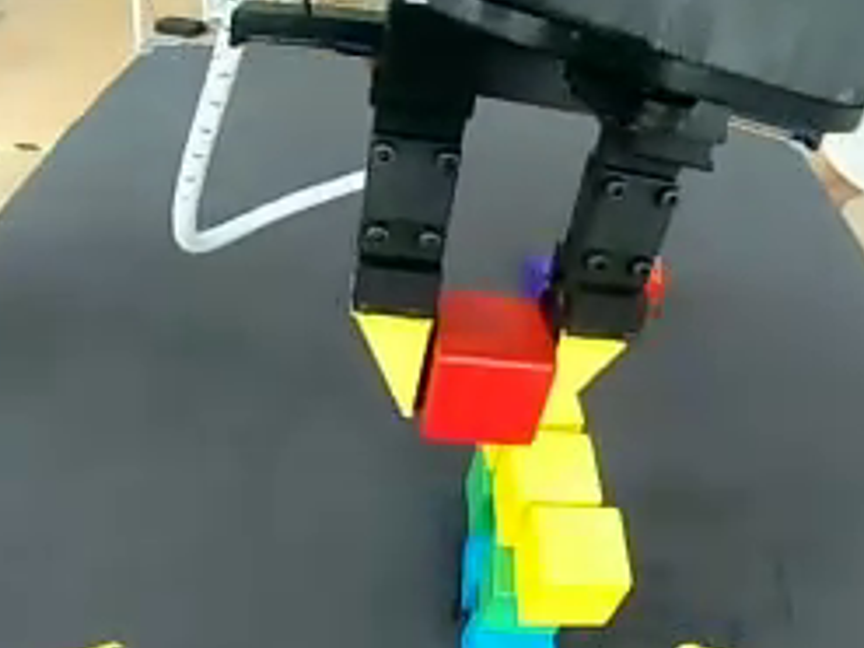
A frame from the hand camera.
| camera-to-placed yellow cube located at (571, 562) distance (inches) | 8.8 |
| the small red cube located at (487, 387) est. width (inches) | 1.2 |
